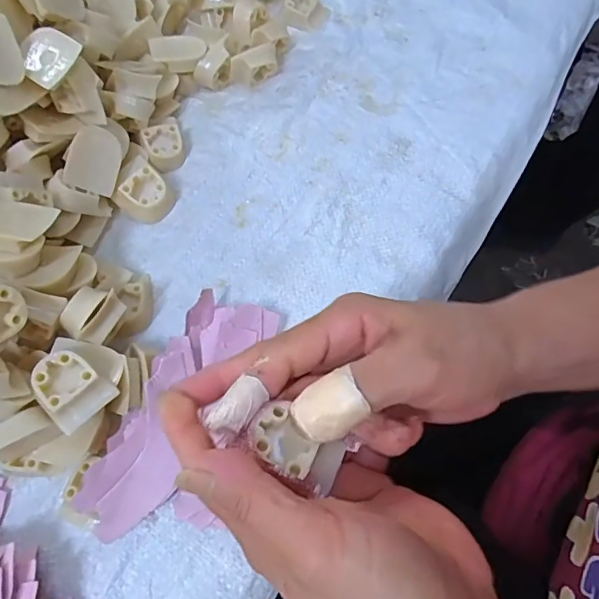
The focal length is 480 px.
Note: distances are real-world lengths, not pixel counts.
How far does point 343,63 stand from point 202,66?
0.431 ft

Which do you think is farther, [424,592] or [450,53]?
[450,53]

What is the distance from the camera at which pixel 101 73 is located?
0.36 meters

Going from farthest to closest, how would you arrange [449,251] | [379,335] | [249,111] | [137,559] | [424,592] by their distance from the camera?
[249,111] > [449,251] > [137,559] > [379,335] > [424,592]

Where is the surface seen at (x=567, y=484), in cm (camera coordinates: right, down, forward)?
(16.6, 11.4, 30.8)

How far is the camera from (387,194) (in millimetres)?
389

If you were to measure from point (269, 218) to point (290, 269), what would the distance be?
0.156ft

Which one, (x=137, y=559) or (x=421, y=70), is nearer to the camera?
(x=137, y=559)

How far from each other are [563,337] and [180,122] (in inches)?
13.20

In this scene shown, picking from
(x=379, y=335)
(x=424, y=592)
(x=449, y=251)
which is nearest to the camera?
(x=424, y=592)

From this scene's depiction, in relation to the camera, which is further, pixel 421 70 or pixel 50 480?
pixel 421 70

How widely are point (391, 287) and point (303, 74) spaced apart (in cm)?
21.9

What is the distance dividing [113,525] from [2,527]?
7.3 cm

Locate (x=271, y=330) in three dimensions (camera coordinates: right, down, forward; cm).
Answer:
(-1.9, 2.1, 32.9)

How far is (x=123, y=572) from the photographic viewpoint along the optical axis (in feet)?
0.94

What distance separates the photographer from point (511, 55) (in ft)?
1.46

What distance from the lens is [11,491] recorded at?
0.30 m

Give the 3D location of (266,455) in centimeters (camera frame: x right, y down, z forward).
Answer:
(-1.4, 6.4, 19.7)

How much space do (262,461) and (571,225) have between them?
1208 millimetres

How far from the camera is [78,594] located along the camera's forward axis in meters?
0.28

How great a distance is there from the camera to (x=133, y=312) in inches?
13.19

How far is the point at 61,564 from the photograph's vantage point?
28.7 centimetres

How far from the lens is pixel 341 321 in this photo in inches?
8.66
